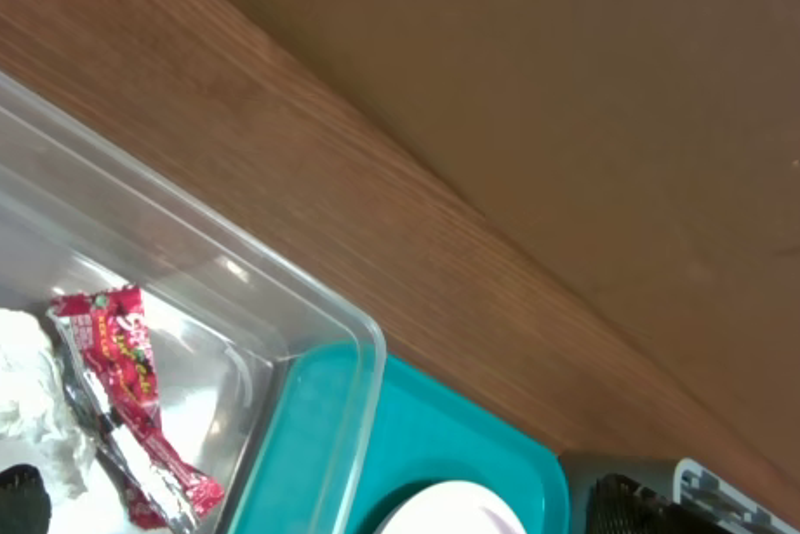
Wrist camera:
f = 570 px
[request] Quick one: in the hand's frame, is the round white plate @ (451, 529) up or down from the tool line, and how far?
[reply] down: 27.0 cm
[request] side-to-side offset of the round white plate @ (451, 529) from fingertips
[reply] right: 9.9 cm
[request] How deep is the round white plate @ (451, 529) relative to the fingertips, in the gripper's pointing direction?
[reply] 23.2 cm
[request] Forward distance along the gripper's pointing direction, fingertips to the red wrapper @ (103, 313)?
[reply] 19.0 cm
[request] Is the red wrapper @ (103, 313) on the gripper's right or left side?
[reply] left
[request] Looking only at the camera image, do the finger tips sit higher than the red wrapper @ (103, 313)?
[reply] no
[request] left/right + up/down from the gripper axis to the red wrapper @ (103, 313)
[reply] left: 11.3 cm; down: 6.5 cm
